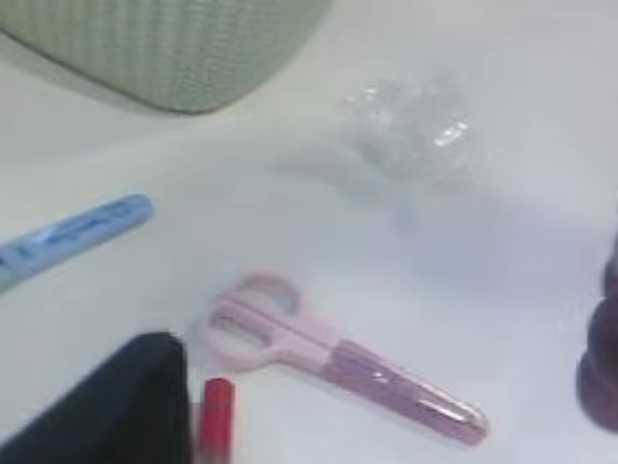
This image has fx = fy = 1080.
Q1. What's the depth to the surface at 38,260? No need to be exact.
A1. roughly 45 centimeters

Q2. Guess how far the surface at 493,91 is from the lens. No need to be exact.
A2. roughly 62 centimeters

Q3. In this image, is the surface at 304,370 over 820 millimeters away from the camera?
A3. nope

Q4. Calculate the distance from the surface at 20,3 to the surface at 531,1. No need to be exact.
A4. roughly 34 centimeters

